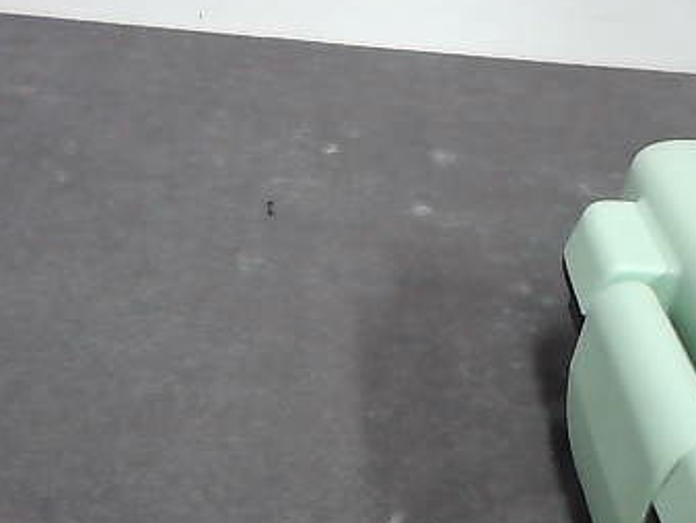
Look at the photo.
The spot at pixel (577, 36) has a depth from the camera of 698 mm.
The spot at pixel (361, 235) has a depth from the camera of 443 mm.
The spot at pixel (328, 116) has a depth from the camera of 573 mm.
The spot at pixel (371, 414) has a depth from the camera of 326 mm.
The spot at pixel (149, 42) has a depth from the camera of 667 mm.
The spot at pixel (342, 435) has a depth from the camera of 315 mm.
